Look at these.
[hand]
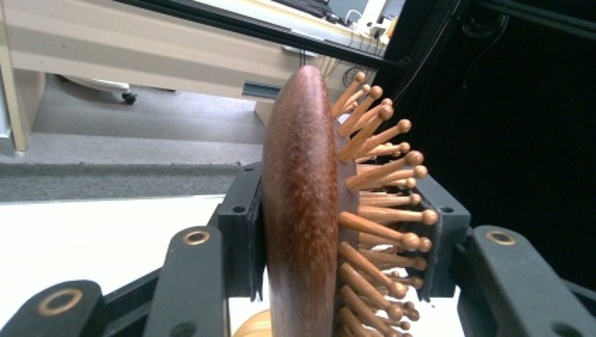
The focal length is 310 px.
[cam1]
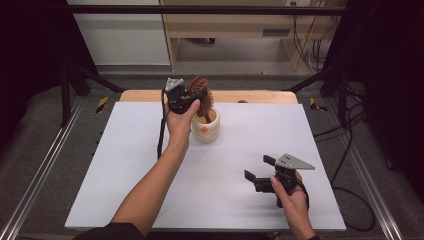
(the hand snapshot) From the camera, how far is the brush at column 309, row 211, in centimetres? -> 7.0 cm
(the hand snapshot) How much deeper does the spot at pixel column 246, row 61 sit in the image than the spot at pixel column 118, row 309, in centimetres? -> 121.7 cm
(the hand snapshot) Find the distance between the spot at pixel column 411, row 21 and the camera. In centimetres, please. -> 116.1 cm
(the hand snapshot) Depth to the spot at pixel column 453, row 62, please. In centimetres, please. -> 122.8 cm
